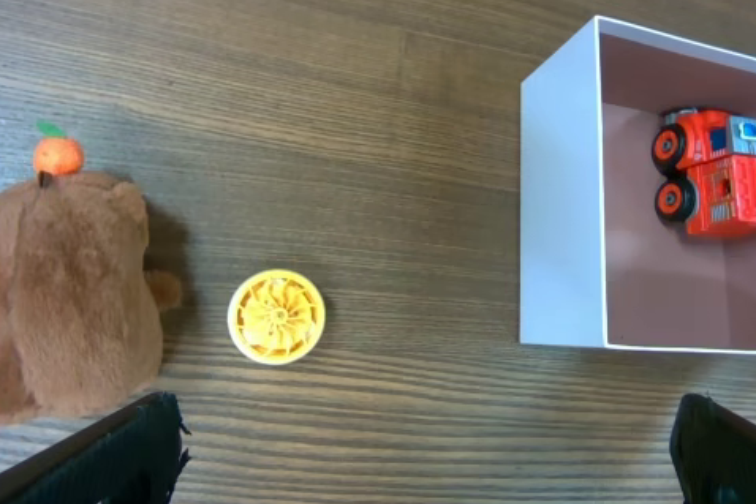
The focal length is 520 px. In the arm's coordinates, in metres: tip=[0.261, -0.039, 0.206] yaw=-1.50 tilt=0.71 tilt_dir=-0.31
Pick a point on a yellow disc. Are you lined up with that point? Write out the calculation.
Yellow disc: pixel (275, 307)
Where the gripper would land if it went straight down: (313, 362)
Gap right in the image ≈ -0.024 m
Gap up in the image ≈ 0.030 m
Image right, in the arm's axes = (cos(yaw), sin(yaw)) = (cos(-1.50), sin(-1.50)) = (0.071, -0.997)
Image up, in the arm's axes = (-sin(yaw), cos(yaw)) = (0.997, 0.071)
Move = gap right * image right + gap up * image up = -0.024 * (0.071, -0.997) + 0.030 * (0.997, 0.071) = (0.028, 0.026) m
Goal = tip + move = (0.261, -0.039) + (0.028, 0.026) = (0.289, -0.013) m
Length of the move = sqrt(0.028^2 + 0.026^2) = 0.038 m
Lined up (within 0.02 m)? 0.038 >= 0.02, so no
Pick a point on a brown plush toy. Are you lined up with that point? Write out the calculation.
Brown plush toy: pixel (54, 300)
Where the gripper would land if it went straight down: (313, 362)
Gap right in the image ≈ -0.108 m
Gap up in the image ≈ 0.027 m
Image right, in the arm's axes = (cos(yaw), sin(yaw)) = (cos(-1.50), sin(-1.50)) = (0.071, -0.997)
Image up, in the arm's axes = (-sin(yaw), cos(yaw)) = (0.997, 0.071)
Move = gap right * image right + gap up * image up = -0.108 * (0.071, -0.997) + 0.027 * (0.997, 0.071) = (0.019, 0.110) m
Goal = tip + move = (0.261, -0.039) + (0.019, 0.110) = (0.280, 0.071) m
Length of the move = sqrt(0.019^2 + 0.110^2) = 0.112 m
Lined up (within 0.02 m)? 0.112 >= 0.02, so no
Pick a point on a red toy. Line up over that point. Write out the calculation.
Red toy: pixel (715, 147)
Where the gripper would land if it went straight down: (313, 362)
Gap right in the image ≈ 0.265 m
Gap up in the image ≈ 0.147 m
Image right, in the arm's axes = (cos(yaw), sin(yaw)) = (cos(-1.50), sin(-1.50)) = (0.071, -0.997)
Image up, in the arm's axes = (-sin(yaw), cos(yaw)) = (0.997, 0.071)
Move = gap right * image right + gap up * image up = 0.265 * (0.071, -0.997) + 0.147 * (0.997, 0.071) = (0.165, -0.254) m
Goal = tip + move = (0.261, -0.039) + (0.165, -0.254) = (0.426, -0.293) m
Length of the move = sqrt(0.165^2 + (-0.254)^2) = 0.303 m
Lined up before the move (within 0.02 m)? 0.303 >= 0.02, so no
